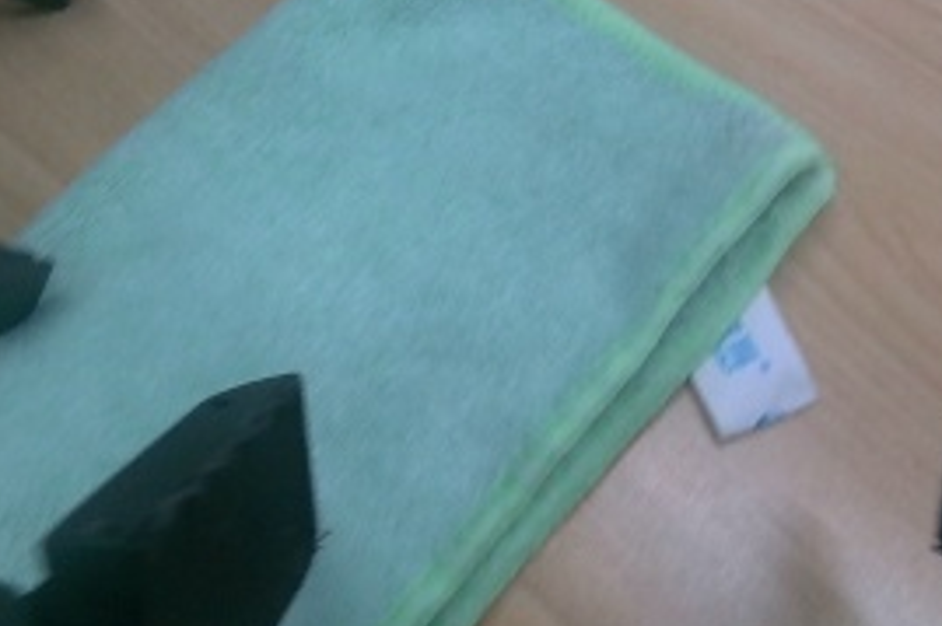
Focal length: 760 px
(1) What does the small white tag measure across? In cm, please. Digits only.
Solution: 2.1
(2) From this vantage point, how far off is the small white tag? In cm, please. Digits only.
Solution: 14.1
